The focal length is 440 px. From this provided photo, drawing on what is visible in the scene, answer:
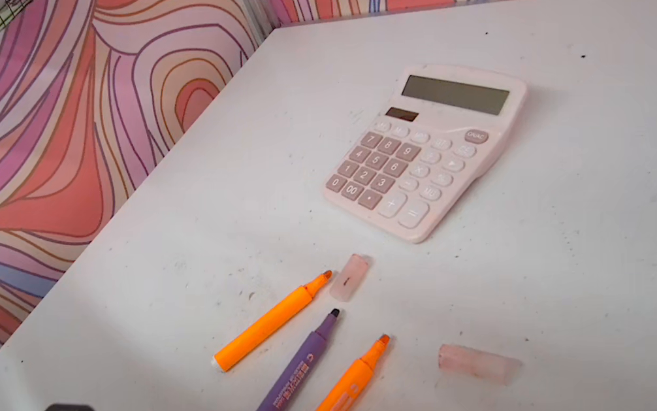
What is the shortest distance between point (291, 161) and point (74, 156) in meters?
0.333

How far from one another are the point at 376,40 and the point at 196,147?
0.882 feet

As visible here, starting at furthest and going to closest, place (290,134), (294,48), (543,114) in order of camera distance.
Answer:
(294,48) > (290,134) > (543,114)

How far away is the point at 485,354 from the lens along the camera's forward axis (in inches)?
11.49

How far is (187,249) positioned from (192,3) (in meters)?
0.416

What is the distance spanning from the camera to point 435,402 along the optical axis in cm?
29.0

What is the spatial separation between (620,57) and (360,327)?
300mm

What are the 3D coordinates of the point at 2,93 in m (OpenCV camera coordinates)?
(-0.419, -0.138, 0.497)

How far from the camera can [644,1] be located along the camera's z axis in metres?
0.473

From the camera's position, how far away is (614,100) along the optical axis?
0.409 m

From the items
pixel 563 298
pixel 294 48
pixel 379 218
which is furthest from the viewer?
pixel 294 48

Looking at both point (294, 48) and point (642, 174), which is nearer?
point (642, 174)

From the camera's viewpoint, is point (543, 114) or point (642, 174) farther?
point (543, 114)

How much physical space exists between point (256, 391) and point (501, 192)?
23.9 centimetres

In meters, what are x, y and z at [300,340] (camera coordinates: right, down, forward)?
(-0.025, 0.101, 0.347)

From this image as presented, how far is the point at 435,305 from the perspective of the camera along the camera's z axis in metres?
0.334

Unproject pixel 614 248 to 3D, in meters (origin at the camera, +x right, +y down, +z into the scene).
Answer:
(0.172, 0.028, 0.325)

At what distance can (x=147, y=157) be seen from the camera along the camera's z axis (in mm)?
674

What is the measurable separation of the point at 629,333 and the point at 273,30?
0.684m

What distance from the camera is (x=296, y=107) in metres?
0.577

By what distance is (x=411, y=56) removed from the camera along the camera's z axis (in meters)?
0.555

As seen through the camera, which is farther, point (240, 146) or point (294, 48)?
point (294, 48)

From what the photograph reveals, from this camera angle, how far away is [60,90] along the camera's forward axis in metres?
0.553
